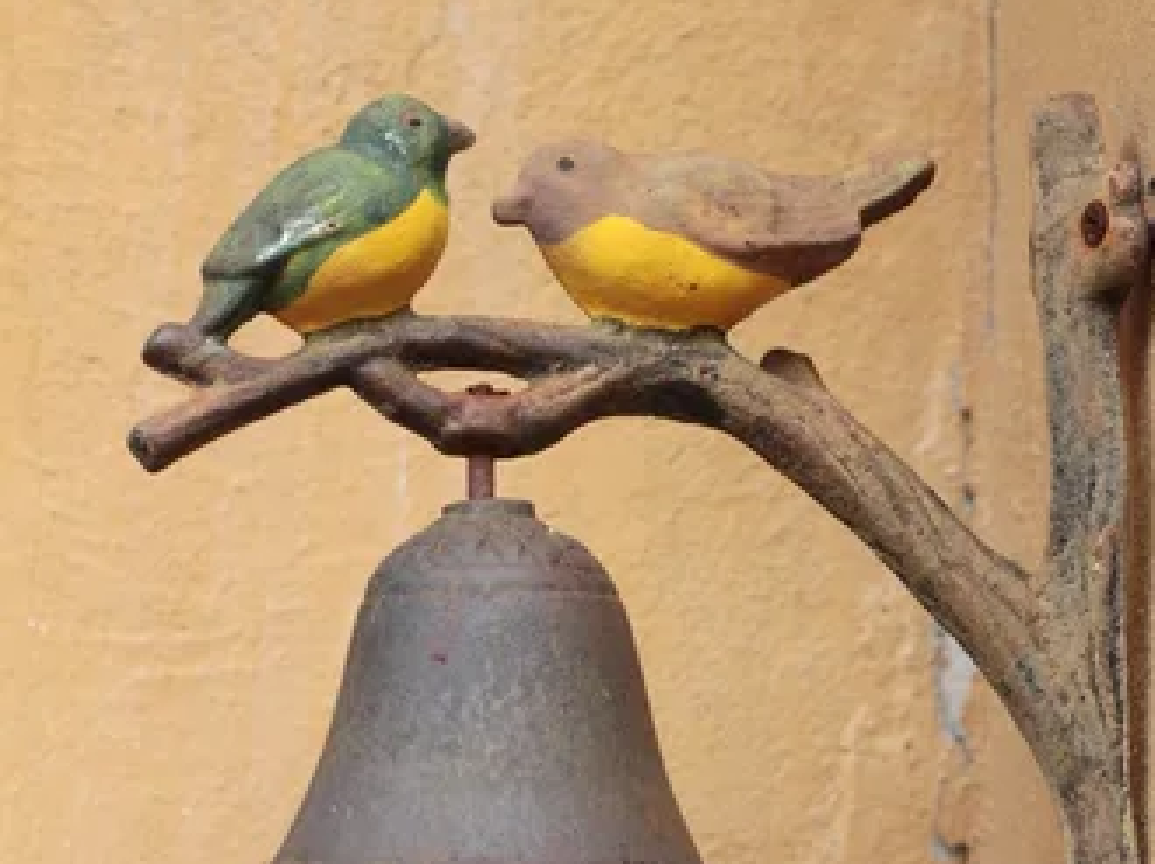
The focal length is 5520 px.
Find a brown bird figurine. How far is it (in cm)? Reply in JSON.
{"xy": [694, 229], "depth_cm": 104.1}
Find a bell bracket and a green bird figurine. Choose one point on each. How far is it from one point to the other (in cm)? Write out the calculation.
Bell bracket: at (876, 505), depth ~ 104.8 cm
Green bird figurine: at (341, 225), depth ~ 102.9 cm
Difference in the image plane ~ 11.3 cm
Depth difference = 104.8 - 102.9 = 1.9 cm
Distance = sqrt(difference in the image plane**2 + depth difference**2) = sqrt(11.3**2 + 1.9**2) = 11.5 cm
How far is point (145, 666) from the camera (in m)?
1.234
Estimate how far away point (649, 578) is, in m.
1.251
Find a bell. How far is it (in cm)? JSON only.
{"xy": [484, 830], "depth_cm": 102.0}
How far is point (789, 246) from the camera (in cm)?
104.4
